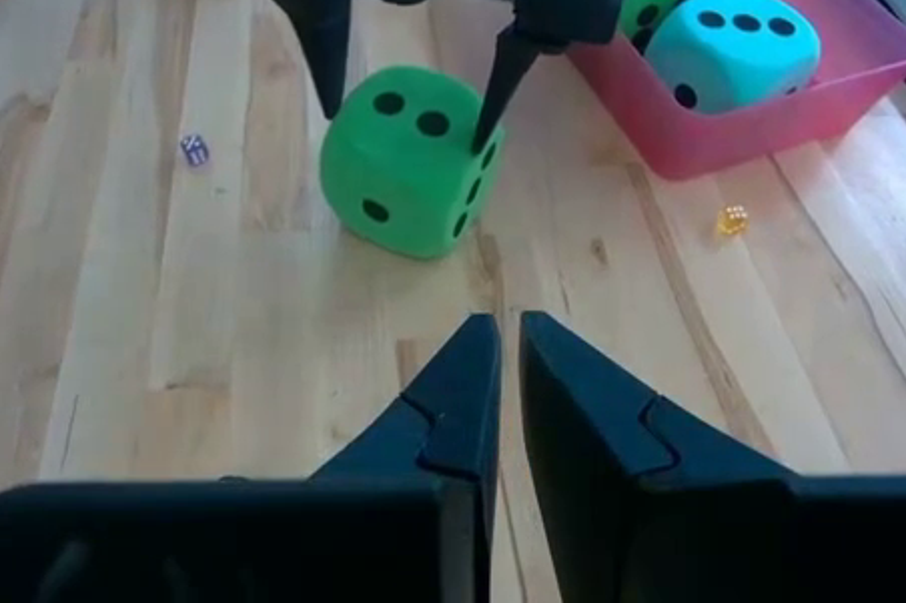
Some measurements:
In this image, would the bright green die at <405, 181> be right or left of the teal die at <734, 49>? Format: JSON
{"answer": "left"}

Hey, can you tell me if the bright green die at <405, 181> is wider than 4 centimeters? Format: JSON
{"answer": true}

Relative to the teal die at <734, 49>, is the bright green die at <405, 181> up or down in the image? Format: JSON
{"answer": "down"}

Which side of the image would the pink tray at <690, 143> move toward on its way to the bright green die at <405, 181>, the left or the right? Format: JSON
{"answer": "left"}

Say whether the teal die at <734, 49> appears up or down from the pink tray at <690, 143> in the image. Format: JSON
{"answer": "up"}

